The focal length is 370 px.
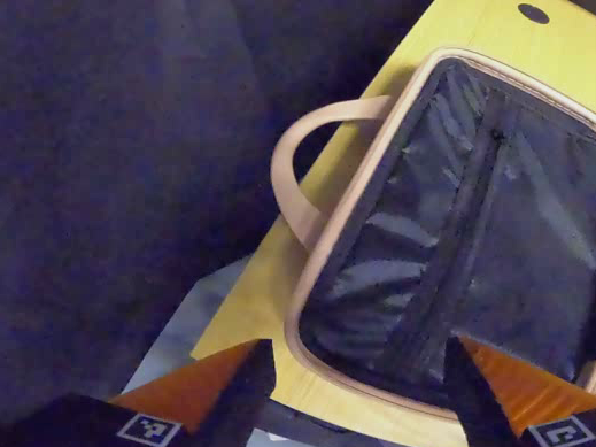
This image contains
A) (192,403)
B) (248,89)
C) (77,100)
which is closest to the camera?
(192,403)

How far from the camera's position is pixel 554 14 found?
40.3 cm

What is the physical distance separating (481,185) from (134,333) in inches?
36.92

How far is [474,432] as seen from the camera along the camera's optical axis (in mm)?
94

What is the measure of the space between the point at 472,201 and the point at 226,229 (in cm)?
68.6

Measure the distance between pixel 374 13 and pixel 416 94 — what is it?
0.49 meters

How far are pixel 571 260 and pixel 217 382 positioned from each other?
267 mm

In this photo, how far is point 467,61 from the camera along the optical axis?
0.946 feet

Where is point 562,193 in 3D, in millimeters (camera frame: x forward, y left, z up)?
(250, -215, 23)

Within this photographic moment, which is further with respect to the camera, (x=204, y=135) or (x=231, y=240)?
(x=231, y=240)

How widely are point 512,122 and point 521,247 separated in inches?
5.04

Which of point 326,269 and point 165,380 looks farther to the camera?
point 326,269

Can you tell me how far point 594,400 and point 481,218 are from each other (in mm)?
197

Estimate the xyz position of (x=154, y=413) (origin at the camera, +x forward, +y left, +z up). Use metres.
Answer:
(0.089, 0.045, -0.063)

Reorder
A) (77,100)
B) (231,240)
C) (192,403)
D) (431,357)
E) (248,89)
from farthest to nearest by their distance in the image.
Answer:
(231,240) > (248,89) > (77,100) > (431,357) > (192,403)

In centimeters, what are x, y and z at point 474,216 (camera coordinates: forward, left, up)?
(25.0, -12.8, 0.4)

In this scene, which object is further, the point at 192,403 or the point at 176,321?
the point at 176,321

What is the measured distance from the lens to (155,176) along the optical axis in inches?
23.53

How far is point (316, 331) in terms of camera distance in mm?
226

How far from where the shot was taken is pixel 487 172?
0.26 metres

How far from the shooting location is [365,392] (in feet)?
0.69

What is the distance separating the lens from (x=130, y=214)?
61.9cm

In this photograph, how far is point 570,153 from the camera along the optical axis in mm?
259
